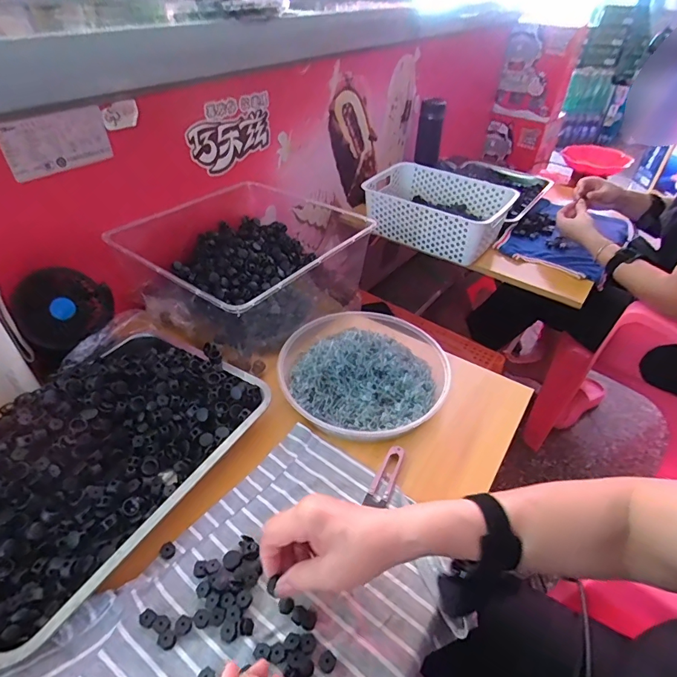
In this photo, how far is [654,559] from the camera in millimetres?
322

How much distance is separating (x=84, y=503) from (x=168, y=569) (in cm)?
11.0

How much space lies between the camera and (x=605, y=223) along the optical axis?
107.9 centimetres

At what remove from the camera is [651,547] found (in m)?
0.320

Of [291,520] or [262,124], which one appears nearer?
[291,520]

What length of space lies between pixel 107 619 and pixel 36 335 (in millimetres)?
354

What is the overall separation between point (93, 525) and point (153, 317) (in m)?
0.345

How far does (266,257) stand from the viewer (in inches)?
27.98

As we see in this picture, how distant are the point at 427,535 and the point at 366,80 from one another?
941mm

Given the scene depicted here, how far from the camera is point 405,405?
21.57 inches

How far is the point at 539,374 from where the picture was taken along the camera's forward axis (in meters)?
1.275

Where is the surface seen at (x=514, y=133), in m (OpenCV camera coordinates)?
(0.689, -0.803, 1.663)

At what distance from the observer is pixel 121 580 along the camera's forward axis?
0.399 meters

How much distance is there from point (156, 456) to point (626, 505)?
45.6cm

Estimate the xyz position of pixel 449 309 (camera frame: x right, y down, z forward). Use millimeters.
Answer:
(357, -92, 1369)

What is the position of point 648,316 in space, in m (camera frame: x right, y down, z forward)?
(0.573, -0.041, 0.787)

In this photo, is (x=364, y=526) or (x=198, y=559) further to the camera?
(x=198, y=559)

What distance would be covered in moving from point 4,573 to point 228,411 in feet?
0.800

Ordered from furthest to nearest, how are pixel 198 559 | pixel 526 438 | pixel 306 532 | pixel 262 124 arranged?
pixel 526 438 → pixel 262 124 → pixel 198 559 → pixel 306 532

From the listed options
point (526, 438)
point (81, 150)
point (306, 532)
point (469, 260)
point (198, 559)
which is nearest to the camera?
point (306, 532)

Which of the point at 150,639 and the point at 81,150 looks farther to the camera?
the point at 81,150

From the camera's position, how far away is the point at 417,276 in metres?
1.637

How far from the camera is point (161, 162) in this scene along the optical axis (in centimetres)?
64.2
